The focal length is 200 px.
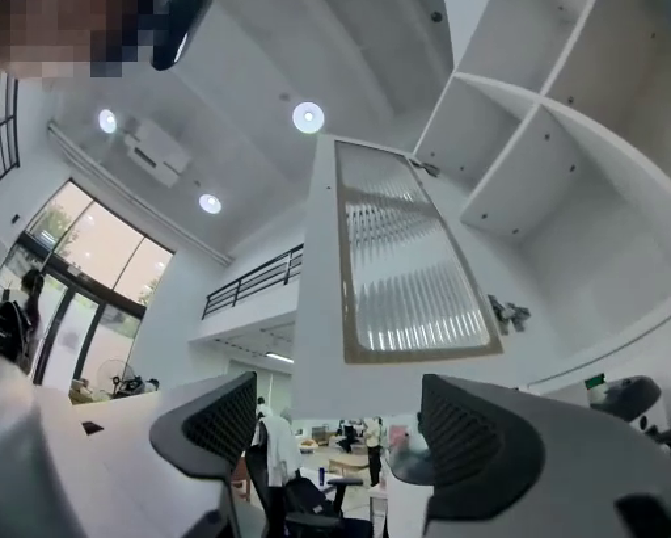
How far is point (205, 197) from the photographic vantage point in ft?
13.237

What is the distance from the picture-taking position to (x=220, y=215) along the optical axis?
15.447 feet

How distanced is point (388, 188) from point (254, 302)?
3.014m

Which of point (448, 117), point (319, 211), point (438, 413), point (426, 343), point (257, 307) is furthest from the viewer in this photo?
point (257, 307)

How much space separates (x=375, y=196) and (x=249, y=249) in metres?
4.734

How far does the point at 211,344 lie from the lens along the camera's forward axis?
3972 millimetres

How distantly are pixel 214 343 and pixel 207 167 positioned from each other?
13.206 feet

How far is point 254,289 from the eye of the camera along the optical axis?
354.0 cm

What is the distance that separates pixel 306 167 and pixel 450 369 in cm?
457.3

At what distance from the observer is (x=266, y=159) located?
3.892 m

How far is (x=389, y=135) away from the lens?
3.502 meters

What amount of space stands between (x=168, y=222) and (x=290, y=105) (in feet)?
12.172

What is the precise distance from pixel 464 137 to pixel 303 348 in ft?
2.363

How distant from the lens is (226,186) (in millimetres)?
4201

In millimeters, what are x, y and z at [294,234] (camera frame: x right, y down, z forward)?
(-784, -663, 3703)

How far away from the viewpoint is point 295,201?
14.560 ft

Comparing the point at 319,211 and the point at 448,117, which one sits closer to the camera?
the point at 319,211

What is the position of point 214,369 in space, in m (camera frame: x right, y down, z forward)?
(-2.752, 2.244, 3.762)

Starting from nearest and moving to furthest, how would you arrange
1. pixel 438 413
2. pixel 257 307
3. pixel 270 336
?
pixel 438 413 < pixel 257 307 < pixel 270 336

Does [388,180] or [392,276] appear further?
[388,180]

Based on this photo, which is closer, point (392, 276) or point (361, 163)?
point (392, 276)

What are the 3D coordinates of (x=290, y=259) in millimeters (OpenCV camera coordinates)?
(-754, -166, 3256)

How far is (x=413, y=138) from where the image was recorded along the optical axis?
121.36 inches
